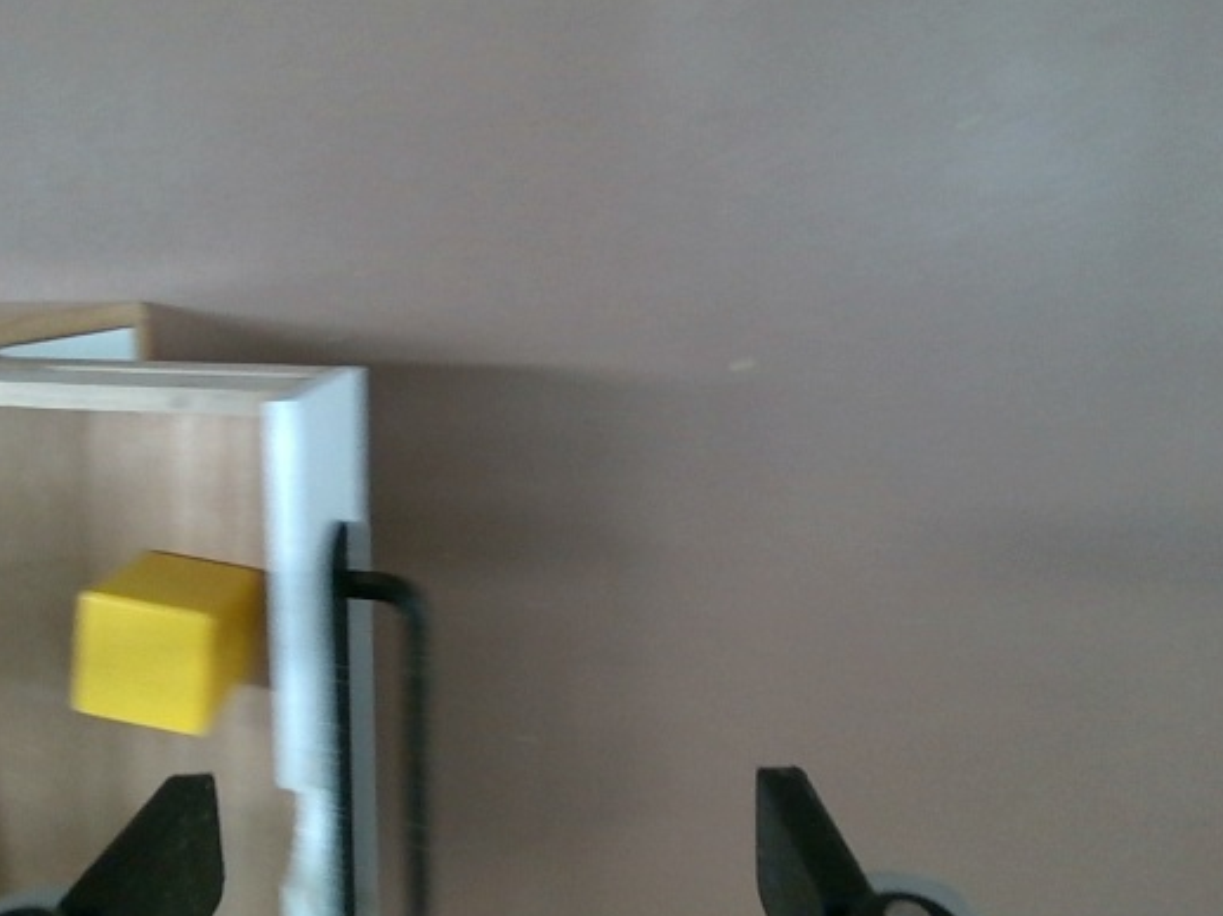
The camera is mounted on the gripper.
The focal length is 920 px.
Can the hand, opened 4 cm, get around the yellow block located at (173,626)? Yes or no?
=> No
